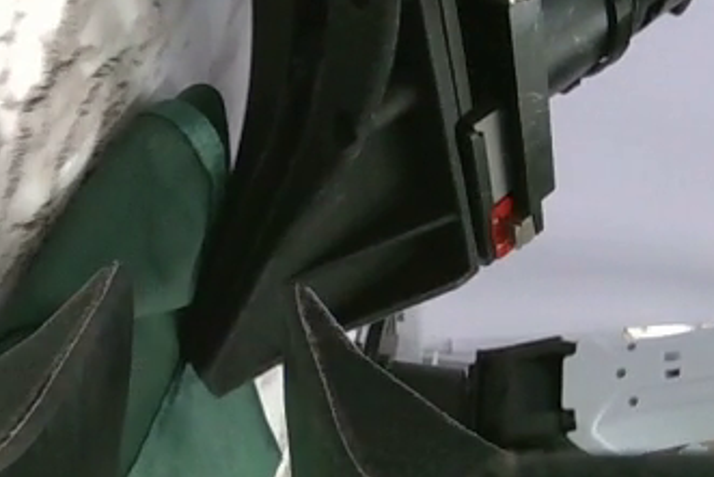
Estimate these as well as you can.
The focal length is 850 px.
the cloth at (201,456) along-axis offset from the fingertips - 2 cm
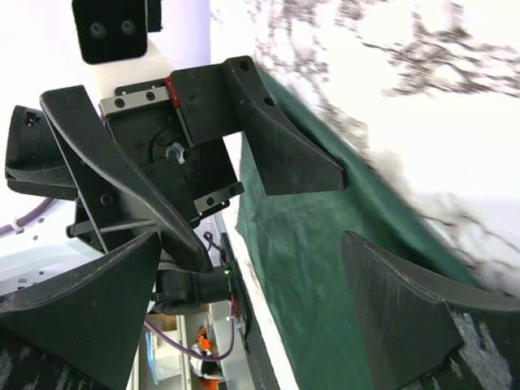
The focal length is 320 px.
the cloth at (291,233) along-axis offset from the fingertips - 7 cm
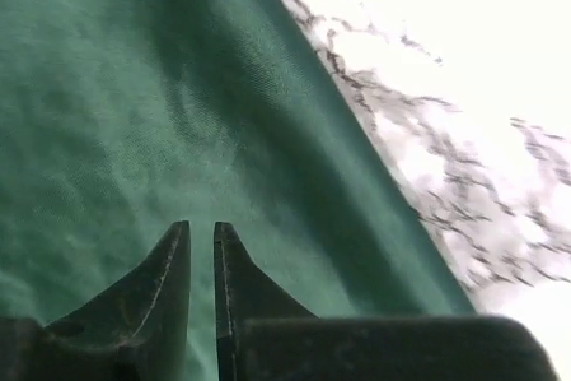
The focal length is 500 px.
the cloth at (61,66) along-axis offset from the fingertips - 5 cm
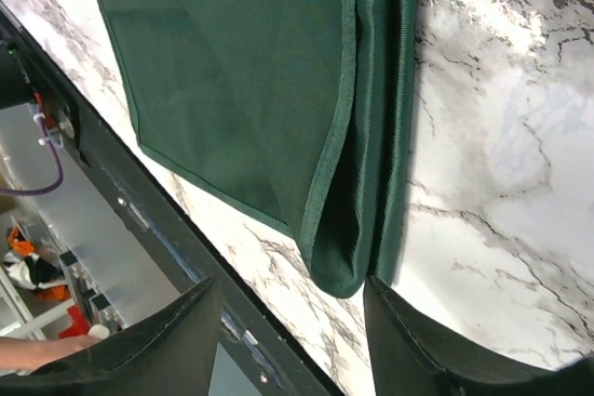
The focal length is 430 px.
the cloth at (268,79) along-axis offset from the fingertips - 9 cm
